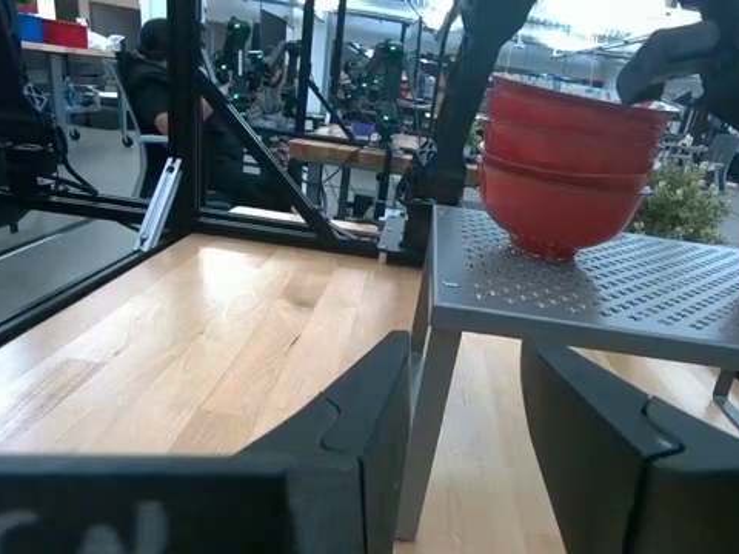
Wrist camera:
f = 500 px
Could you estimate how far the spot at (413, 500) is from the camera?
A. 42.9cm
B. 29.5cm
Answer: B. 29.5cm
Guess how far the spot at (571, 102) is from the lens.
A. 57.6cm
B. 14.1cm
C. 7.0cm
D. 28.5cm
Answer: D. 28.5cm
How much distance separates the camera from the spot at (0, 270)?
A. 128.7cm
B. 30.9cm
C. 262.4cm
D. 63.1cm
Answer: D. 63.1cm
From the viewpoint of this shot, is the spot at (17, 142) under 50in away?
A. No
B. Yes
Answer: B. Yes
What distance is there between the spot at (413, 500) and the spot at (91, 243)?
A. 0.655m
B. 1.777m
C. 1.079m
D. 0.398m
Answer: A. 0.655m
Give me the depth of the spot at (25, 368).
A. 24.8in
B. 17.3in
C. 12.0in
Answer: B. 17.3in
